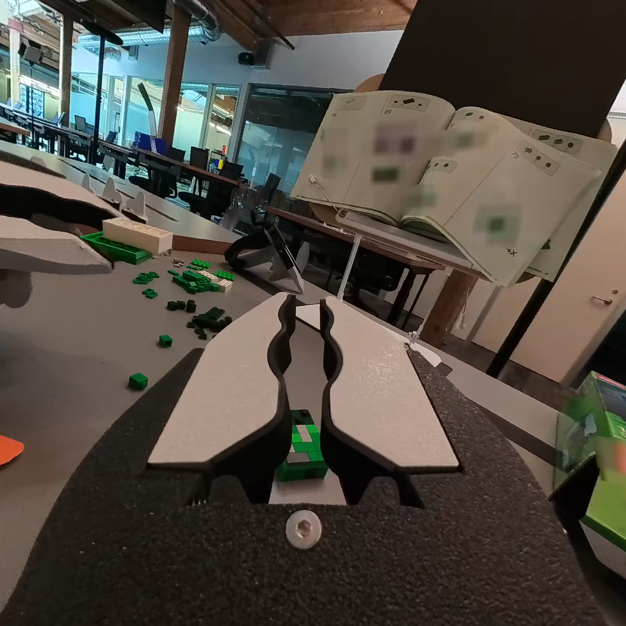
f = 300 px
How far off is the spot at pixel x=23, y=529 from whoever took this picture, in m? 0.124 meters
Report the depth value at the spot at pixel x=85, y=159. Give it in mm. 4533 millimeters
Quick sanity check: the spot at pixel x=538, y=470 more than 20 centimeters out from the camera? yes
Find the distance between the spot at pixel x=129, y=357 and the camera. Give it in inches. 9.9 inches
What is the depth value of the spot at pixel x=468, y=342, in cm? 350.2 centimeters
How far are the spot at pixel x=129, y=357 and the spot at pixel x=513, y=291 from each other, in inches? 149.1 inches
